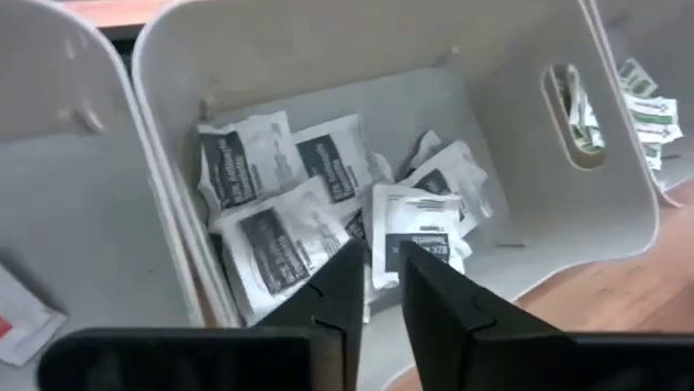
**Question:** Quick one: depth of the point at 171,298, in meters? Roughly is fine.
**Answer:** 0.15 m

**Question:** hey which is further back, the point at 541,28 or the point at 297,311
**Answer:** The point at 541,28

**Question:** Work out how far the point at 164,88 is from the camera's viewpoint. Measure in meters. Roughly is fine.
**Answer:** 0.11 m

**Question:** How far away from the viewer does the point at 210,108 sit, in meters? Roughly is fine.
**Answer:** 0.16 m

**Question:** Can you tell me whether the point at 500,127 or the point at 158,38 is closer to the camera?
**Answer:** The point at 158,38

